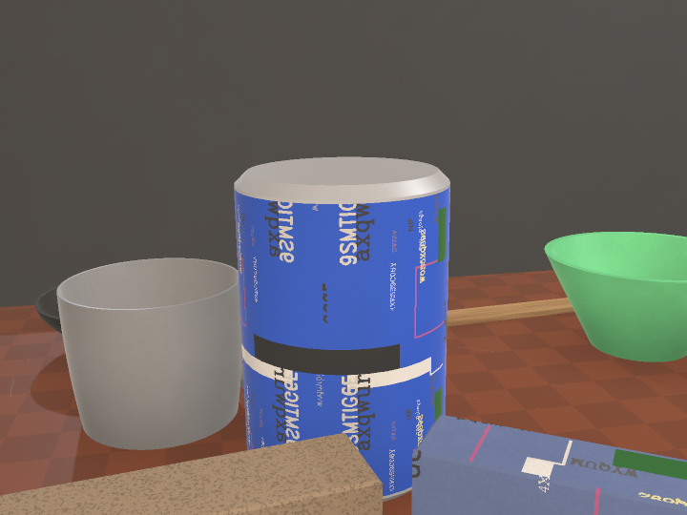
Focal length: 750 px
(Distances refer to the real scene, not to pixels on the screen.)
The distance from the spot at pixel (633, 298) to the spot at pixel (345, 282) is 0.176 meters.
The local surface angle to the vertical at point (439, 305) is 0°.
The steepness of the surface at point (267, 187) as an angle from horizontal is 45°.
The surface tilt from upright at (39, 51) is 0°.
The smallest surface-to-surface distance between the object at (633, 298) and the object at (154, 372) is 0.128 meters.
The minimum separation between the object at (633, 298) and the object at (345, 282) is 0.103 meters.
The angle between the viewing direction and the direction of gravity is 75°.
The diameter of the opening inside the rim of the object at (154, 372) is 0.071 meters.
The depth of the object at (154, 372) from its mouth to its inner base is 0.054 meters.
